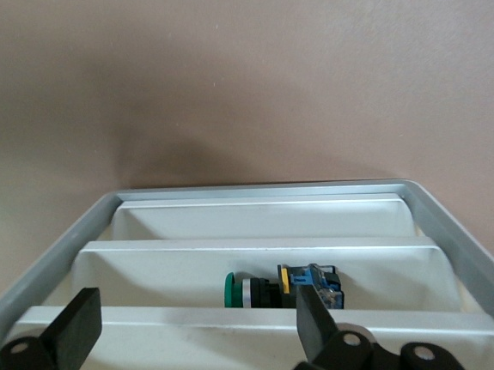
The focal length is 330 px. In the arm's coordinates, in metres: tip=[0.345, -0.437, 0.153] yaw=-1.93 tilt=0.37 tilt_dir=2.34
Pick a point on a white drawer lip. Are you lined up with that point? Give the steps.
White drawer lip: at (203, 322)
Spot straight below the gripper: (237, 164)
Offset right in the image ≈ 0.000 m
Offset up in the image ≈ -0.023 m
Image right, in the arm's axes = (cos(yaw), sin(yaw)) = (cos(-1.93), sin(-1.93)) = (-0.352, -0.936)
Image up, in the arm's axes = (-sin(yaw), cos(yaw)) = (0.936, -0.352)
Move = offset right × image right + offset up × image up = 0.000 × (-0.352, -0.936) + (-0.023) × (0.936, -0.352) = (-0.022, 0.008) m
New position = tip + move = (0.345, -0.437) + (-0.022, 0.008) = (0.323, -0.429) m
Distance to move = √((-0.022)² + 0.008²) = 0.023 m
Lined up (within 0.02 m)? 0.023 ≥ 0.02, so no
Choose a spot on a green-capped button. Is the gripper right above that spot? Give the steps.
Green-capped button: at (280, 288)
Spot straight below the gripper: (237, 164)
Offset right in the image ≈ 0.041 m
Offset up in the image ≈ -0.038 m
Image right, in the arm's axes = (cos(yaw), sin(yaw)) = (cos(-1.93), sin(-1.93)) = (-0.352, -0.936)
Image up, in the arm's axes = (-sin(yaw), cos(yaw)) = (0.936, -0.352)
Move = offset right × image right + offset up × image up = 0.041 × (-0.352, -0.936) + (-0.038) × (0.936, -0.352) = (-0.050, -0.025) m
New position = tip + move = (0.345, -0.437) + (-0.050, -0.025) = (0.295, -0.462) m
Distance to move = √((-0.050)² + (-0.025)²) = 0.056 m
Lined up (within 0.02 m)? 0.056 ≥ 0.02, so no
